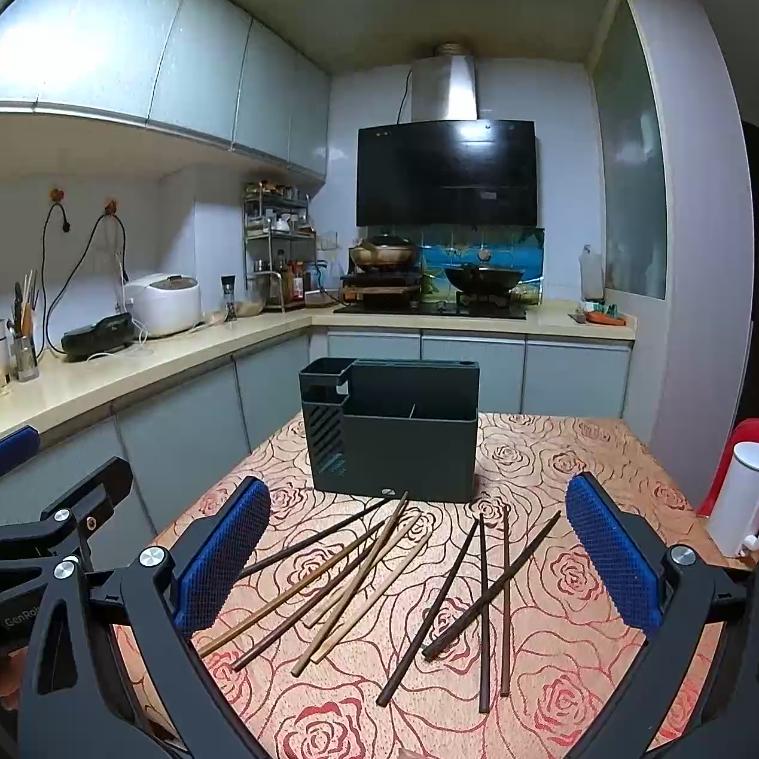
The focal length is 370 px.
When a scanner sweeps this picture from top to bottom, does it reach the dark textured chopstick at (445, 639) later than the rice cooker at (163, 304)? yes
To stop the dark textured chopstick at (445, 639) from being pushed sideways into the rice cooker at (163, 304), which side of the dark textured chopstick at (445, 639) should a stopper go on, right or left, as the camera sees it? left
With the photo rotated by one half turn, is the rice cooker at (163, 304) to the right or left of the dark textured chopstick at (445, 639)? right
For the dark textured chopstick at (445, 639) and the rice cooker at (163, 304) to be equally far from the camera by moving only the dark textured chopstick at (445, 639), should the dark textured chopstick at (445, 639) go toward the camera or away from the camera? away from the camera
